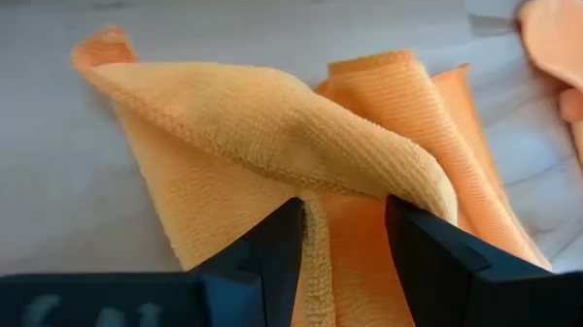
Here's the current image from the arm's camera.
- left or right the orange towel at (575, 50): right
